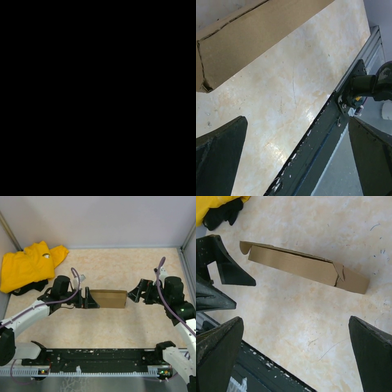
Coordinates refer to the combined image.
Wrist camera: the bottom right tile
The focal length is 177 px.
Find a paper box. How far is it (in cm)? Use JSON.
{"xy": [303, 267], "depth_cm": 26.7}
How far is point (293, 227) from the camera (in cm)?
46.2
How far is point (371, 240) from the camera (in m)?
0.344
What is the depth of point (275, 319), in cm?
46.8
